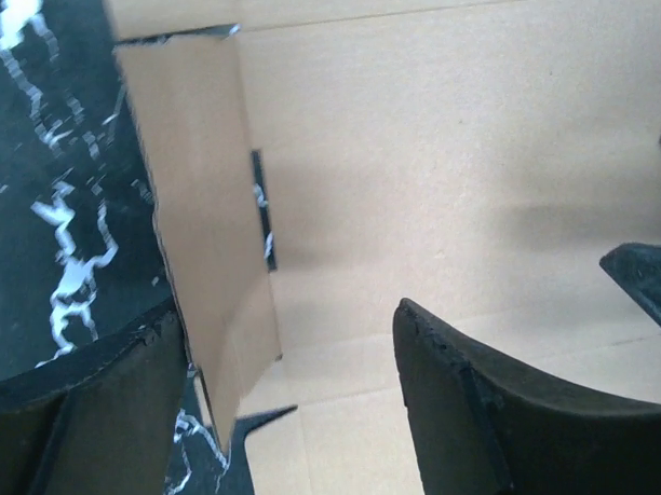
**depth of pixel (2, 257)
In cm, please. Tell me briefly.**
Relative to the camera, pixel (2, 257) sits at a depth of 16.6 cm.

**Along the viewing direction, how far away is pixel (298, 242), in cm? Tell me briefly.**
From the viewpoint of this photo, pixel (298, 242) is 18.8 cm away.

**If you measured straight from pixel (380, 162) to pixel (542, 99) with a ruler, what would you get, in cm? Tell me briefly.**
The estimated distance from pixel (542, 99) to pixel (380, 162) is 6.8 cm.

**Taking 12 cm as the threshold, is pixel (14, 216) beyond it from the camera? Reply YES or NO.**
YES

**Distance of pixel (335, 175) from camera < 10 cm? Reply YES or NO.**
NO

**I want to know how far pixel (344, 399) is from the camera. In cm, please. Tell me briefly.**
Measured from the camera, pixel (344, 399) is 22.1 cm away.

